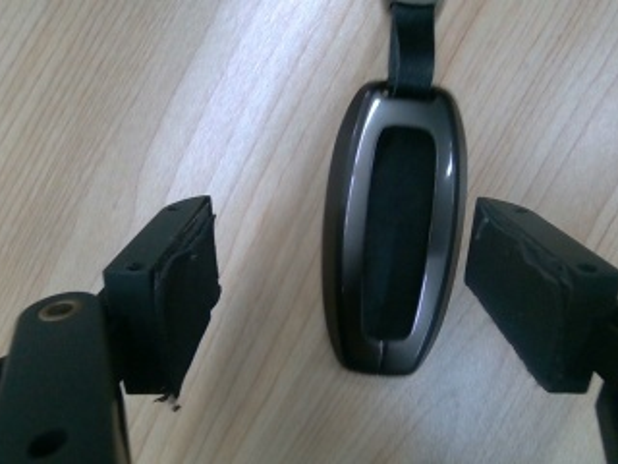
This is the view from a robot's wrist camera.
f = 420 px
Query: At what distance from the camera does the dark glossy oval key fob appear? No need to be exact. (Use 'None' if it's out of view.)
Result: About 5 in
Query: Judging from the image, how far is the point at <501, 70> from the point at <78, 217>? No need to be exact.
Result: About 6 in
Query: what depth is the point at <230, 333> at
No need to be exact.
Result: About 6 in
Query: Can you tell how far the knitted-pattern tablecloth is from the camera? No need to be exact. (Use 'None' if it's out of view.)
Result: None
